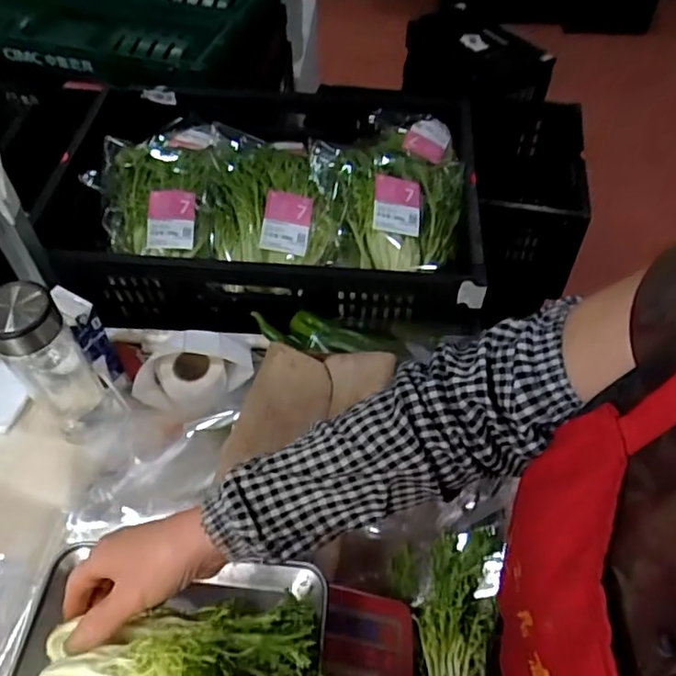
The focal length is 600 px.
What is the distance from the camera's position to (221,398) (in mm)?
706

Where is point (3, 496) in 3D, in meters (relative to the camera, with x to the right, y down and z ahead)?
(-0.369, 0.174, 0.666)

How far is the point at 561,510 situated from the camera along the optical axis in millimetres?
339

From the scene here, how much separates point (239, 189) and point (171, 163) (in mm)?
120

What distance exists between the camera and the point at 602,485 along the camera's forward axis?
31.0cm

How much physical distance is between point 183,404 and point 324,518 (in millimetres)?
309

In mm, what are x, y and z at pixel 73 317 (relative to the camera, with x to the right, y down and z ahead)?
(-288, -22, 656)

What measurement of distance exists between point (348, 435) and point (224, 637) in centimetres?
17.8

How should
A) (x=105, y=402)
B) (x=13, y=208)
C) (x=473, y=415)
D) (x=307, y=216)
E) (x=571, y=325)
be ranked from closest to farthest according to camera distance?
(x=571, y=325) → (x=473, y=415) → (x=13, y=208) → (x=105, y=402) → (x=307, y=216)

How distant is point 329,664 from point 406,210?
1.672 feet

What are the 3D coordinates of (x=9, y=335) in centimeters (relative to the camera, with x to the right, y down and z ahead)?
(-29.7, -0.2, 54.7)

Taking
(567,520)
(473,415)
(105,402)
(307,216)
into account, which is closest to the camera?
(567,520)

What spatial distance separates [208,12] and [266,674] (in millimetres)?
1127

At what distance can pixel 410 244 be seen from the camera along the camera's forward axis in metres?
0.769

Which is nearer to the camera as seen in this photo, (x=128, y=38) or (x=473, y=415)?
(x=473, y=415)

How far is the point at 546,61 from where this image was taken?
1.684 m

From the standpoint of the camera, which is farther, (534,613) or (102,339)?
(102,339)

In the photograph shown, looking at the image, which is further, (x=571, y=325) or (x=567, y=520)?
(x=571, y=325)

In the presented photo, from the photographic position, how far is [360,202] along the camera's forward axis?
0.764 m

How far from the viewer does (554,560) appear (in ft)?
1.083

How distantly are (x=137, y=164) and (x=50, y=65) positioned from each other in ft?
1.242

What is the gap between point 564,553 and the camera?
0.322 m

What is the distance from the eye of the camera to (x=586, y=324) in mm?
361
